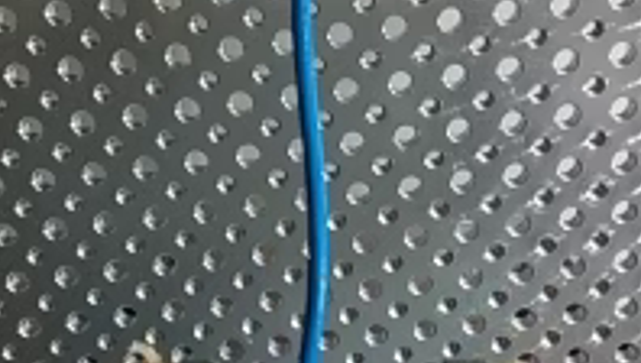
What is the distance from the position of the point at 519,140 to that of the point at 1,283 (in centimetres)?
21.1

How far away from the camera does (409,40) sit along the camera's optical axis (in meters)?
0.361

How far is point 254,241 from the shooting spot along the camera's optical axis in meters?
0.382

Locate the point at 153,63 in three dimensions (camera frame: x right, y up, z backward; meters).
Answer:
(-0.061, 0.043, -0.364)

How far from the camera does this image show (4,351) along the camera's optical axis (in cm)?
39.8

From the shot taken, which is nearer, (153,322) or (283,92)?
(283,92)

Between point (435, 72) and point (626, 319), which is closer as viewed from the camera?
point (435, 72)

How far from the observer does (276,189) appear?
1.235 feet

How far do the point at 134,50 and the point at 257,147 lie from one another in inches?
2.25

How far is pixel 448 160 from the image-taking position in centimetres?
37.3

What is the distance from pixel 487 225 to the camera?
1.245ft

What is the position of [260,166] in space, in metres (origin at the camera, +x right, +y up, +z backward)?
(-0.023, 0.005, -0.374)

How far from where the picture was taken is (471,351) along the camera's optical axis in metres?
0.395

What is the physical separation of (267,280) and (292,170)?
4.7 cm

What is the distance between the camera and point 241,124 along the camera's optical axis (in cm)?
37.0

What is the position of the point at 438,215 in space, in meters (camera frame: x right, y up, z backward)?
(0.046, -0.013, -0.380)

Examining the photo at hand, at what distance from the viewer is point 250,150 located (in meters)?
0.375

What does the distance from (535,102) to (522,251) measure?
0.192 feet

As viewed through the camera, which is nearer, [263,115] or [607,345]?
[263,115]

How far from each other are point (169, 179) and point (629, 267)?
0.183 meters

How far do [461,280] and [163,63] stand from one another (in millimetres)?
143
